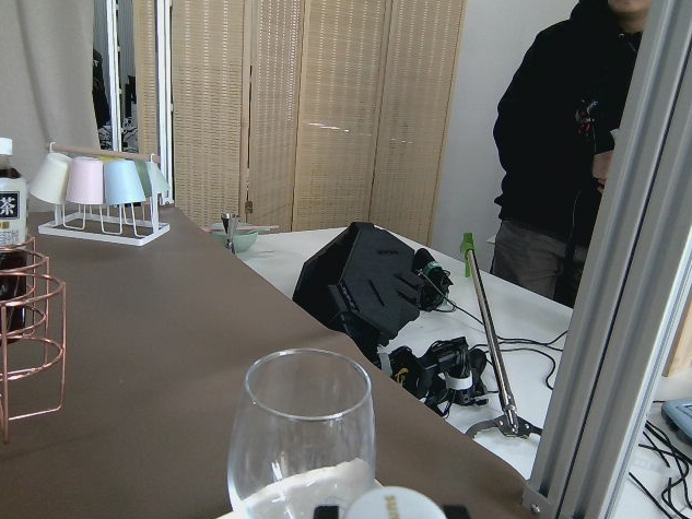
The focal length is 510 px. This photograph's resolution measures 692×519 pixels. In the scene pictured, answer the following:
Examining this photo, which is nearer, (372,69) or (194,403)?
(194,403)

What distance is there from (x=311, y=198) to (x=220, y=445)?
1.83 meters

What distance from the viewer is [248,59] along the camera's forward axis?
174.2cm

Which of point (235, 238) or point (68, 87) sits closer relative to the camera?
point (235, 238)

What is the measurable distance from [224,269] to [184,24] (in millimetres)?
1108

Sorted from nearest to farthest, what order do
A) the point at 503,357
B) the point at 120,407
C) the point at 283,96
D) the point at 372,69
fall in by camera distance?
the point at 120,407
the point at 503,357
the point at 283,96
the point at 372,69

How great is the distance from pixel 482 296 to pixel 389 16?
161.0cm

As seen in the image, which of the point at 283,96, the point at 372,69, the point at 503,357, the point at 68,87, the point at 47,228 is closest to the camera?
the point at 503,357

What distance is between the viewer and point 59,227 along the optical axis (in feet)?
3.50

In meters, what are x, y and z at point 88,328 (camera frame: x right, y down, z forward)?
(-0.349, 0.093, 0.684)

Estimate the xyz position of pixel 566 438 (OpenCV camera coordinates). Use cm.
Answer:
(17.5, 14.2, 40.1)

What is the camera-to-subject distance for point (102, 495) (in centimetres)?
41.9

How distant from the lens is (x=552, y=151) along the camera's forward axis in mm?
1272

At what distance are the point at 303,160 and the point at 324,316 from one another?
148.9cm

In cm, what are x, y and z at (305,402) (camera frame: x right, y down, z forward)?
(-2.2, 8.0, 28.1)

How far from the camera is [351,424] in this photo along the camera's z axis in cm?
23.4

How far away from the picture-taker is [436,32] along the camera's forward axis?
227.9 centimetres

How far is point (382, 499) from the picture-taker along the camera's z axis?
158 mm

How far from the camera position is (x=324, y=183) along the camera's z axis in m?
2.27

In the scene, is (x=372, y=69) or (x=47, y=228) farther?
(x=372, y=69)

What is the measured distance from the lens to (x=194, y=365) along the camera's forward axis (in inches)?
24.34

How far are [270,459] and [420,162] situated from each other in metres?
2.36

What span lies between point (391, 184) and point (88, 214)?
61.01 inches
